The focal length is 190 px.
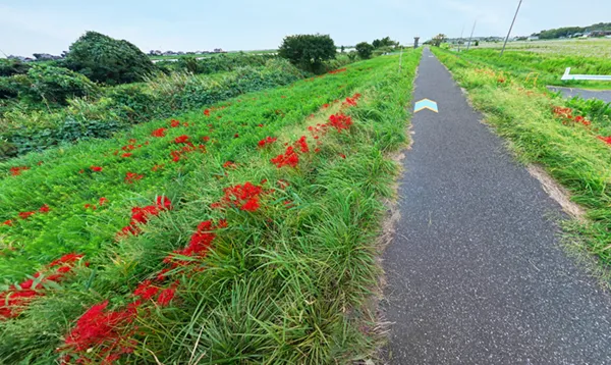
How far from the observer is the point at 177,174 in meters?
3.36

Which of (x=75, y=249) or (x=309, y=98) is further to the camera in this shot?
(x=309, y=98)

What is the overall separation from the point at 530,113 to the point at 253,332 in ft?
20.1

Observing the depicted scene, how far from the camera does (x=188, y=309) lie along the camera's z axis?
1.37 meters

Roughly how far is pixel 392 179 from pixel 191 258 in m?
2.65

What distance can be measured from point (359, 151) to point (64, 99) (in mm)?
11549

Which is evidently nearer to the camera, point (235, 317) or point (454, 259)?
point (235, 317)

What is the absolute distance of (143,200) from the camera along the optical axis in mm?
2541

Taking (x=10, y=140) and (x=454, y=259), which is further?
(x=10, y=140)

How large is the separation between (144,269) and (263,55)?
1051 inches

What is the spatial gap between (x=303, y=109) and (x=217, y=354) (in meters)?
6.15

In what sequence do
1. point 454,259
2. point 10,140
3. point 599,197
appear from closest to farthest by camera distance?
1. point 454,259
2. point 599,197
3. point 10,140

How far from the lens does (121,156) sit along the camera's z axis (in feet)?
13.8

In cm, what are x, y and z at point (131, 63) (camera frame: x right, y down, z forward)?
(-1146, -783, 1277)

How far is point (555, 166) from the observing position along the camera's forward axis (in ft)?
8.81

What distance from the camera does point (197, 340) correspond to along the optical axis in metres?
1.15

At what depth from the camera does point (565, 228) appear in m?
1.92

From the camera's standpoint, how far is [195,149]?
14.1 feet

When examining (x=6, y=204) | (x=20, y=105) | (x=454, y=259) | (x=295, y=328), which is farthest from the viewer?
(x=20, y=105)

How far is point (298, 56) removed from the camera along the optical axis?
19703mm

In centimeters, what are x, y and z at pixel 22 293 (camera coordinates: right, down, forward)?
(-196, 77, 134)

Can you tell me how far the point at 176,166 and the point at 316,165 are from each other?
8.65ft

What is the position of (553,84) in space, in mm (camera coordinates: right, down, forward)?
(11884, -4710, 9273)
